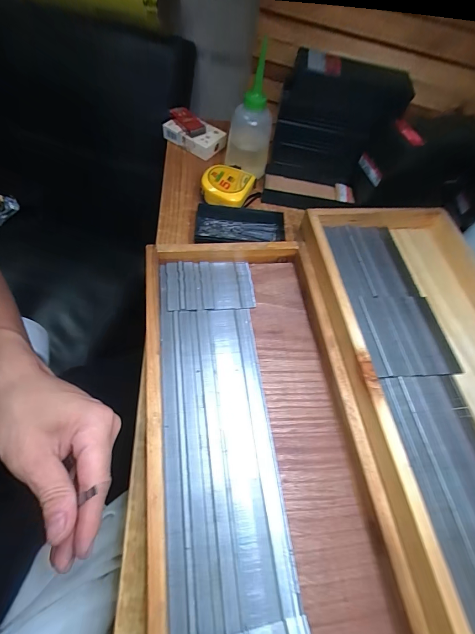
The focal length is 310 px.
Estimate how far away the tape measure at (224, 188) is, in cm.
45.2
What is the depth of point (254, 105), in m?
0.418
